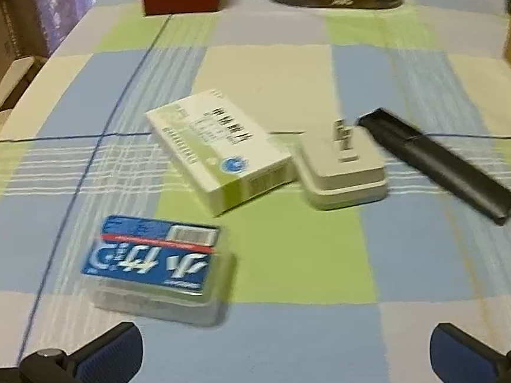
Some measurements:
Comparing the white plug adapter at pixel x=342, y=173 and the checked tablecloth at pixel x=297, y=303, the more distant object is the white plug adapter.
Of the pair the blue label at pixel x=158, y=270 and the black remote at pixel x=439, y=164, the one farther out is the black remote.
The physical width of the white plug adapter at pixel x=342, y=173 comes out to 6 cm.
